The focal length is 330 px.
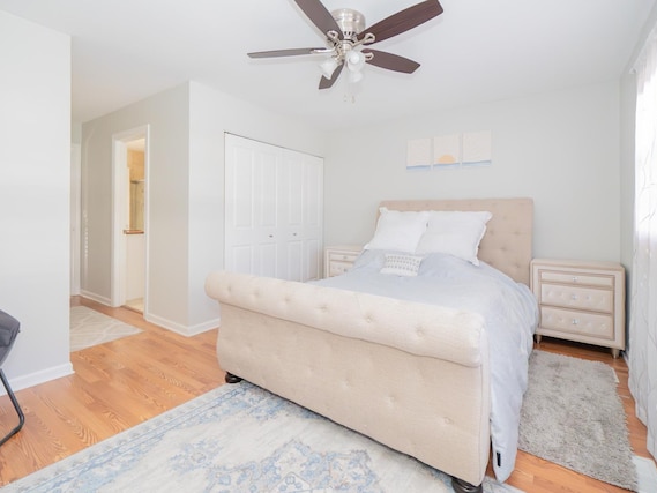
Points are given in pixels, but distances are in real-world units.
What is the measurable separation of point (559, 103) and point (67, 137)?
4093 mm

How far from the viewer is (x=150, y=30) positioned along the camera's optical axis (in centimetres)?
228

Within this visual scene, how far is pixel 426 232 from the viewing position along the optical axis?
313cm

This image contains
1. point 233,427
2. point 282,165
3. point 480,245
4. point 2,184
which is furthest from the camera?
point 282,165

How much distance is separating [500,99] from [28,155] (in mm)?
3951

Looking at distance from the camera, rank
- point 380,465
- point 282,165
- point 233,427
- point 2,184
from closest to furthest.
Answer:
point 380,465, point 233,427, point 2,184, point 282,165

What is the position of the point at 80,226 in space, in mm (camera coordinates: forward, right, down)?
(4606, -3405, -269)

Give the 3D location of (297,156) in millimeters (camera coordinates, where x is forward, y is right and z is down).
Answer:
(4232, -394, -1145)

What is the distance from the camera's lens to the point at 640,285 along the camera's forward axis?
1.82m

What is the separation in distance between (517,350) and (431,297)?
524 millimetres

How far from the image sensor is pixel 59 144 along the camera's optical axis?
7.56 feet

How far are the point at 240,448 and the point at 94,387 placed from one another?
1.28m

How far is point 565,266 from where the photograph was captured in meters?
2.78

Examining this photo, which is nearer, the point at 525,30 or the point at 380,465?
the point at 380,465

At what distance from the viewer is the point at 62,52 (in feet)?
7.60

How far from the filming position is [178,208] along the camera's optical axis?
3165mm

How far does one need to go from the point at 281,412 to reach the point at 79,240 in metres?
4.35

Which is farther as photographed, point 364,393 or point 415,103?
point 415,103

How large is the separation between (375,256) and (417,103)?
173cm

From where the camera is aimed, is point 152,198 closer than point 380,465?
No

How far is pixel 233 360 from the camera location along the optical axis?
6.89 feet

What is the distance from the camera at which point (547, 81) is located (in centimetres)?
291

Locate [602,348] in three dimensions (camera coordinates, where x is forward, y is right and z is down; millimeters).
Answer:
(2864, 2385, 885)
